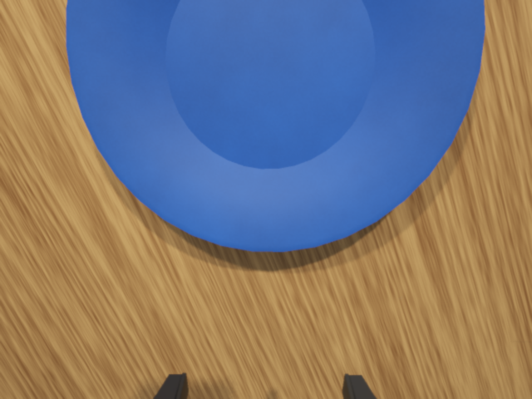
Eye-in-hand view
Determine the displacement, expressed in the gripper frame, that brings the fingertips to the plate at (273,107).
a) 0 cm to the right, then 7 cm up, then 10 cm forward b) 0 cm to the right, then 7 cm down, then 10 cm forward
a
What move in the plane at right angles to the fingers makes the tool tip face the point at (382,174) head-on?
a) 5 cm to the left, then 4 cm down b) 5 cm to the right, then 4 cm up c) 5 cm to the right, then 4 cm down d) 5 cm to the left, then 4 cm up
b
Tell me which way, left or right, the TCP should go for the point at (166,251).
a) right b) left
b
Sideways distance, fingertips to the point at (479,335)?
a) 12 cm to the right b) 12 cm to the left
a
